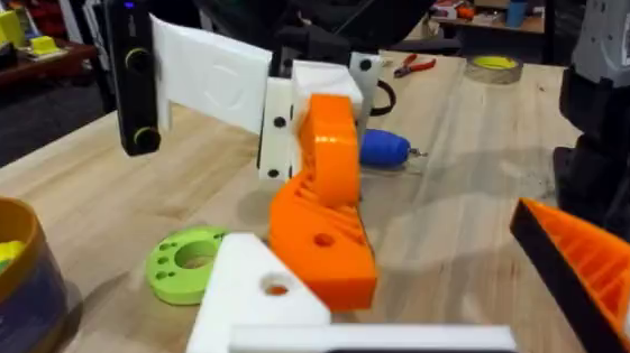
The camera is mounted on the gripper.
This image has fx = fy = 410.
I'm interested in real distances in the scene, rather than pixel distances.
Now find how far the point at (166,112) is from the point at (438,231).
Answer: Approx. 287 millimetres.
Now find how far the point at (531,345) is from the point at (90,351).
Answer: Approx. 344 millimetres.
Now find how far the point at (390,219) is from the point at (29,182).
Answer: Approx. 462 millimetres.
Need the closer of the point at (390,219) and the point at (166,112) to the camera.
Answer: The point at (166,112).
Along the viewing direction, how far away is the point at (74,108)?
Answer: Approx. 3062 millimetres.
Is the point at (531,345) more distant from the camera than 500 millimetres?
Answer: Nope.
So how far away from us is the point at (29,182) in this picture?
Answer: Approx. 539 millimetres.
The point at (438,231) — depth?
Answer: Approx. 425 millimetres.
